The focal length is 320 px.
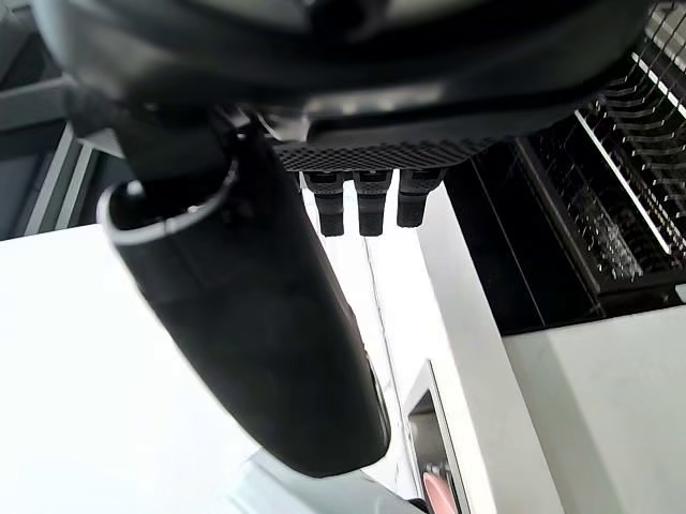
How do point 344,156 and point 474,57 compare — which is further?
point 344,156

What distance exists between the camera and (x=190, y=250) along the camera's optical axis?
0.047 metres

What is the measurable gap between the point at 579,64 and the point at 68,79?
6.8 centimetres

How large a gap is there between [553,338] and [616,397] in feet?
0.180

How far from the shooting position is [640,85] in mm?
389

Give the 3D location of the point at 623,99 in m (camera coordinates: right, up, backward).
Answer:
(0.338, 0.200, -0.389)

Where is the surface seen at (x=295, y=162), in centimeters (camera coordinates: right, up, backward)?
(-1.2, 2.4, -7.7)

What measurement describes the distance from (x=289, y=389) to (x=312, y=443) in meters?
0.018

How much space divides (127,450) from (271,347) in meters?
0.709

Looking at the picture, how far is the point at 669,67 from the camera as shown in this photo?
38.5 centimetres

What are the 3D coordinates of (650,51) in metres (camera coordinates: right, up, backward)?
(0.390, 0.271, -0.401)

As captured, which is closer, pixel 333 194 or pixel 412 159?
pixel 412 159

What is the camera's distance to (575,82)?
4.5 cm

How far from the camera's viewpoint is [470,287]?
245 millimetres

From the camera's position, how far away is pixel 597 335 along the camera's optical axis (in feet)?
0.824

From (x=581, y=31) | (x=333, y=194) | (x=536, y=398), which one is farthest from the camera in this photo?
(x=536, y=398)

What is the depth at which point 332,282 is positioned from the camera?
0.064 meters

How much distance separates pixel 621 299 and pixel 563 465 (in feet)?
0.478

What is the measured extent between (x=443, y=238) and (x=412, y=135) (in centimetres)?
22.4

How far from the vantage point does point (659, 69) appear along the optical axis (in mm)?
388

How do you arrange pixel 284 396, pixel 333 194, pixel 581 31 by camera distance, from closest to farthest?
pixel 581 31, pixel 284 396, pixel 333 194

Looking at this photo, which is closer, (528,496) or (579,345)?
(528,496)

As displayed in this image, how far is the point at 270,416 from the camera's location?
2.57 inches
